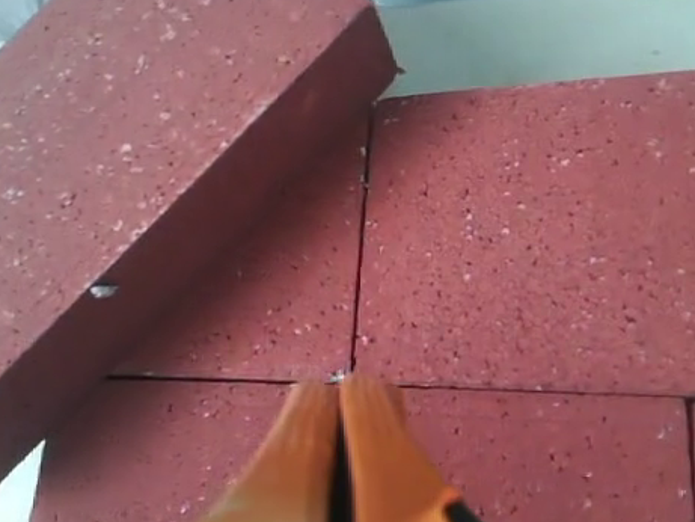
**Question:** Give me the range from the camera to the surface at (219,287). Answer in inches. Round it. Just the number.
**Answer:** 12

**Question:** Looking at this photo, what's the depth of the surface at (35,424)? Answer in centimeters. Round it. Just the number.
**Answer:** 29

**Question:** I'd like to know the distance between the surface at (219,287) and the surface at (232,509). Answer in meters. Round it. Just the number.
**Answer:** 0.22

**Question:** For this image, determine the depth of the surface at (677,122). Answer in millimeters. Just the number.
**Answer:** 266

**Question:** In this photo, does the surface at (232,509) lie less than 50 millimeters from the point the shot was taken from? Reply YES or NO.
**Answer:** NO

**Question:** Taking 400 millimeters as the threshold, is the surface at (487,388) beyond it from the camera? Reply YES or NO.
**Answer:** NO

